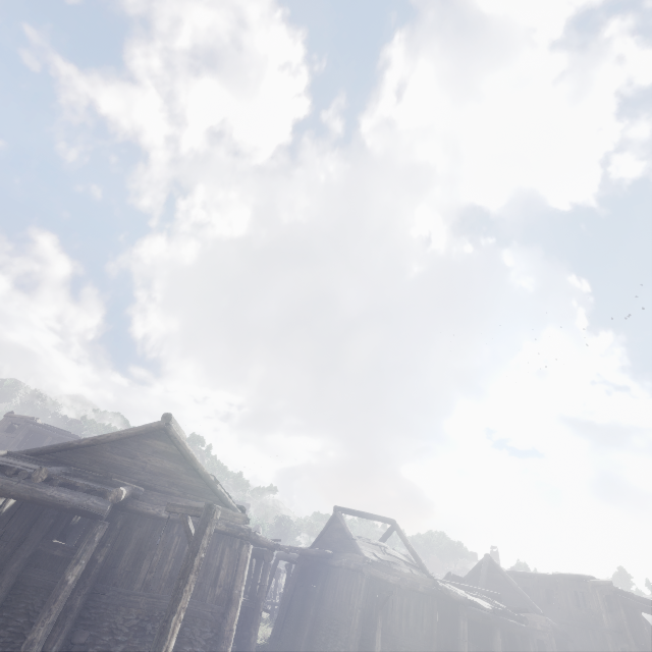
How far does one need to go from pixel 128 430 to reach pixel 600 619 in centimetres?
3326

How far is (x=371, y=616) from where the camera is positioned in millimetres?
17609

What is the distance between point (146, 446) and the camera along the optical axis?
13203 mm

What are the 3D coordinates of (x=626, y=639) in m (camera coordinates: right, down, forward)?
(21.04, 21.97, 22.86)

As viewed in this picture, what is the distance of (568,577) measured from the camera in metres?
25.5

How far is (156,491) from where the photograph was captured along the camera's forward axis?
12.7 meters

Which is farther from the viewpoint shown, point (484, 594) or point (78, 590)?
point (484, 594)

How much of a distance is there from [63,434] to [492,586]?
136 feet

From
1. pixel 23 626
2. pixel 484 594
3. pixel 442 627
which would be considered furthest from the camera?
pixel 484 594

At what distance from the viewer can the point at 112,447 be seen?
42.1 feet

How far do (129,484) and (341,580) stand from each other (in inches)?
574

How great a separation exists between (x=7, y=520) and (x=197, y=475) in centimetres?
579

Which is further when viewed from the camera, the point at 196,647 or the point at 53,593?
the point at 196,647

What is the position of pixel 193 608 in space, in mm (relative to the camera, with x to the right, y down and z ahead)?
(-4508, 9586, 11055)

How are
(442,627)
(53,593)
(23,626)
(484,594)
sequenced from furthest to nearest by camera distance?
(484,594), (442,627), (23,626), (53,593)

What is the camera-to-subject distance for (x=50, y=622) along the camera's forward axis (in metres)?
8.37

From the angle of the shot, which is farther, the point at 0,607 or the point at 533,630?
the point at 533,630

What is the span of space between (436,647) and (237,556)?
14.4 m

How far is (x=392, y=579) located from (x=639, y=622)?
2145 centimetres

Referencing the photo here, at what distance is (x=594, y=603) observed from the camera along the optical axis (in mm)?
23562

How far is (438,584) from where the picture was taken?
19438 mm

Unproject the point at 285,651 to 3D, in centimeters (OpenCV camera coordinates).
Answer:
(-250, 2019, 2022)

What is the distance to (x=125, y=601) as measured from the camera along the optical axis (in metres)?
10.6
